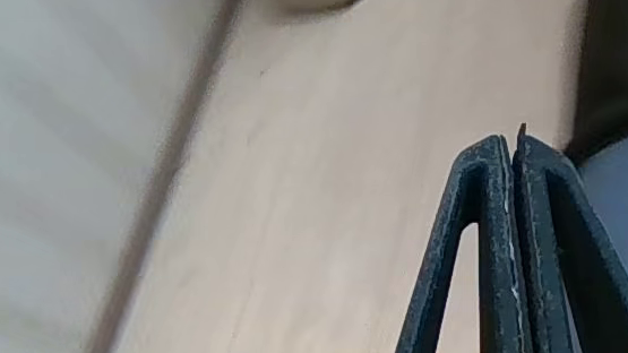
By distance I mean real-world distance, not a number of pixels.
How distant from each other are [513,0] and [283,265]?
22.10 inches

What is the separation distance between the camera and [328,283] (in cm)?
105.1

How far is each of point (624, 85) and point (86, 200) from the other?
2.648 ft

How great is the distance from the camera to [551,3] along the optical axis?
3.756 feet

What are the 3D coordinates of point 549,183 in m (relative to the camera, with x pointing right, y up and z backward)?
(0.035, -0.001, -0.107)

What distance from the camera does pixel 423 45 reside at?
1.189 metres

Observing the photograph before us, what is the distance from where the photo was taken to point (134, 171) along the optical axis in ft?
3.742

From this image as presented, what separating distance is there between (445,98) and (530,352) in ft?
3.518

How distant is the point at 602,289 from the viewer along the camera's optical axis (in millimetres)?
94

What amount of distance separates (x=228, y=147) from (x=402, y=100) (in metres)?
0.290

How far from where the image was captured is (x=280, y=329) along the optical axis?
3.415ft

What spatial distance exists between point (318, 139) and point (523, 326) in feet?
3.570

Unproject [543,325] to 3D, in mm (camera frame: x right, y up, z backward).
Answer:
(28, -18, -86)

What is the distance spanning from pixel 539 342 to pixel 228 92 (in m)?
1.216

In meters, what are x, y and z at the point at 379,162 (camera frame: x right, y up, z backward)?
(0.102, 0.021, -1.117)

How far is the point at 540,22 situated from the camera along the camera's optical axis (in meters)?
1.137

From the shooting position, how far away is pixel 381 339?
98.6cm

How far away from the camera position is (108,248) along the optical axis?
1.116 meters
